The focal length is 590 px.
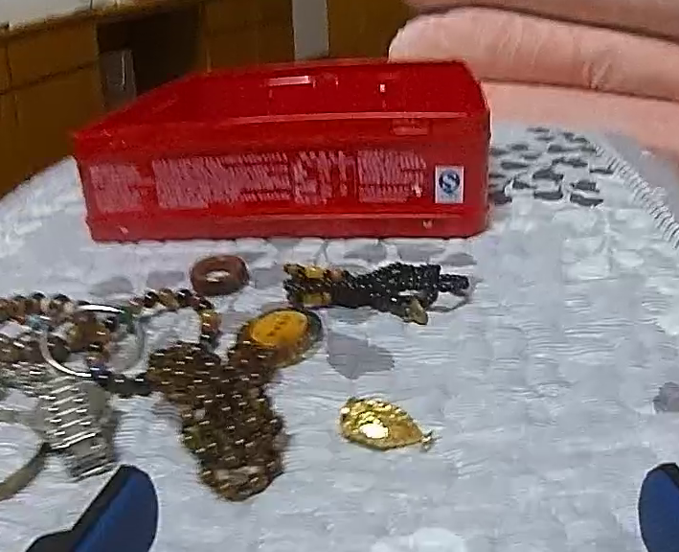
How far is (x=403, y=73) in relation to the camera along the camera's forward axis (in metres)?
0.490

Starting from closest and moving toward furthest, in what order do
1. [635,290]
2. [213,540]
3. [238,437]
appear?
[213,540], [238,437], [635,290]

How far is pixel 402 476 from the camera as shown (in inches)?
6.63

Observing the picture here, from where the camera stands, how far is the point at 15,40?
1.483 m

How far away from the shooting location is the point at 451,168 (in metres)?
0.299

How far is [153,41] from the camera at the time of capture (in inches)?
88.50

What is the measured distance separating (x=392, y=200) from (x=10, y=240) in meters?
0.267

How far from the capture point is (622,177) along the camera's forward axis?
390 mm

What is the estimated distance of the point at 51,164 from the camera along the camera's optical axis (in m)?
1.711

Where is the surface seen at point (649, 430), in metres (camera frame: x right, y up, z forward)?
(0.102, -0.051, 0.171)

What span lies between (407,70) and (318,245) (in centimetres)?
24.3

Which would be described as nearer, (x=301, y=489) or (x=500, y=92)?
(x=301, y=489)

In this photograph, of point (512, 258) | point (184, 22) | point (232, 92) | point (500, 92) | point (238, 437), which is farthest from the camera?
point (184, 22)

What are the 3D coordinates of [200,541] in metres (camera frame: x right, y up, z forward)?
(-0.040, -0.073, 0.150)

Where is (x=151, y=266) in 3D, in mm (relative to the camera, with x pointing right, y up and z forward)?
(-103, 6, 311)

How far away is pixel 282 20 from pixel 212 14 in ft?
1.947

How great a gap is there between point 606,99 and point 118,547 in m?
1.010

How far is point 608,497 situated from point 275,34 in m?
2.921

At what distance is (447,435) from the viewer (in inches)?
7.18

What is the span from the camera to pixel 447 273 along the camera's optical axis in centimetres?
26.3

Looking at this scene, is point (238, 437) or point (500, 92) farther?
point (500, 92)

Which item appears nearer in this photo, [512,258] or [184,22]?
[512,258]

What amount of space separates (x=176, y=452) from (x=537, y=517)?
0.116 metres
